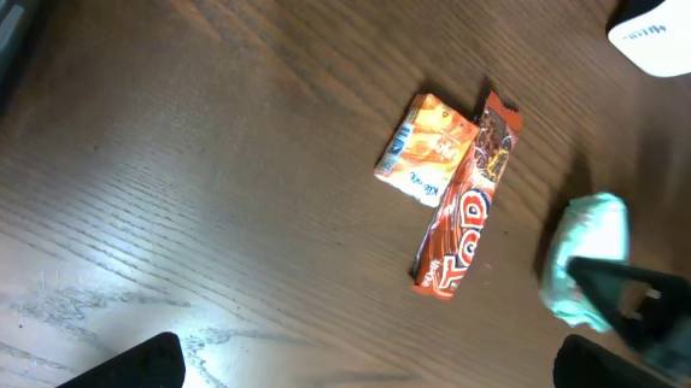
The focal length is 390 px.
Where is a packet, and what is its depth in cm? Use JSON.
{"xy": [445, 253], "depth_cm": 32.9}
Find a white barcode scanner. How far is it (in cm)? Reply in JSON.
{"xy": [675, 35], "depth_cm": 31.9}
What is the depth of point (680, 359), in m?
0.265
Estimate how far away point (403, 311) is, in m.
0.357
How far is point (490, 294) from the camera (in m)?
0.383
